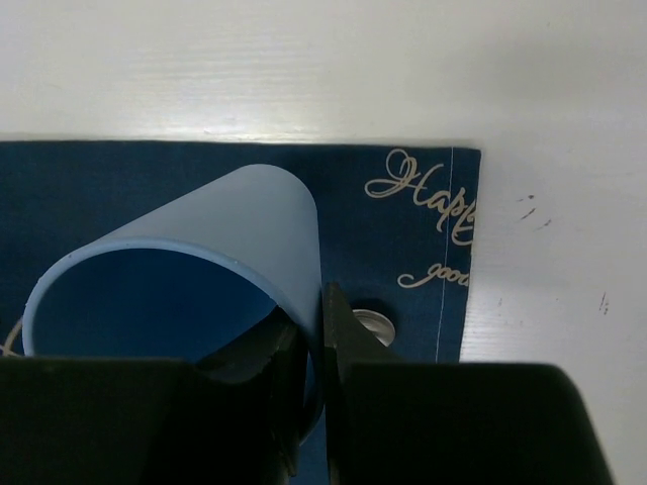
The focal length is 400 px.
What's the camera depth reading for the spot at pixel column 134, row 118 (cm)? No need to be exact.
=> 28 centimeters from the camera.
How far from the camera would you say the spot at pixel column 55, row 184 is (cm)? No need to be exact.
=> 29 centimeters from the camera.
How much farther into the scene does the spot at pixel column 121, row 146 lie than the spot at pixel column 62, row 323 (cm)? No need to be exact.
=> Around 17 centimeters deeper.
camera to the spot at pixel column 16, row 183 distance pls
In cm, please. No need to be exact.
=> The spot at pixel column 16, row 183 sits about 30 centimeters away.
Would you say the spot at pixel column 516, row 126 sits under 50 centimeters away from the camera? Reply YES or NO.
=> YES
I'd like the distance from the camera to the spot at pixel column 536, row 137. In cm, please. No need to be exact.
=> 25 centimeters or so.
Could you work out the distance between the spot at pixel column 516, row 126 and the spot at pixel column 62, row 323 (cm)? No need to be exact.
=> My estimate is 26 centimeters.
